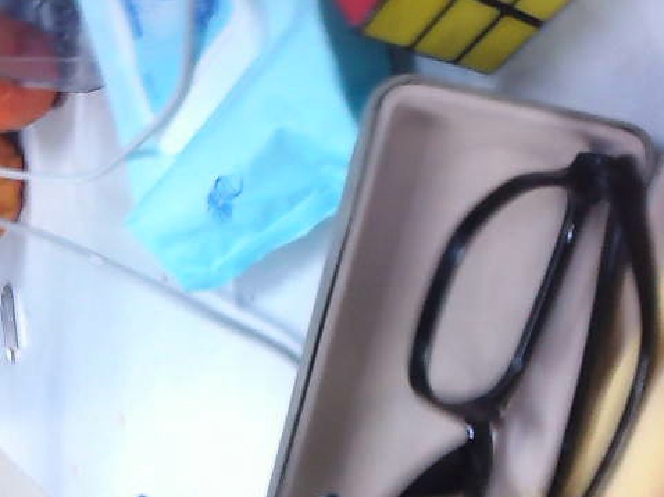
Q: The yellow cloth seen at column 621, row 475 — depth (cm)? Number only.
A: 12.9
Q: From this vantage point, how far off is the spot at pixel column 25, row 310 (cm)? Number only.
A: 45.9
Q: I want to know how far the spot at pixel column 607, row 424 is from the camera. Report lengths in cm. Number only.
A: 14.2
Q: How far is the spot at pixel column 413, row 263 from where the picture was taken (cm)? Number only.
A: 15.4
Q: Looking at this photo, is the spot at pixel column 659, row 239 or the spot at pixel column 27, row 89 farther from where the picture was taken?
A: spot at pixel column 27, row 89
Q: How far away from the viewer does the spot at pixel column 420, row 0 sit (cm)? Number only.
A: 13.8
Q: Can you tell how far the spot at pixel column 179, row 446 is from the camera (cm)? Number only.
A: 30.5
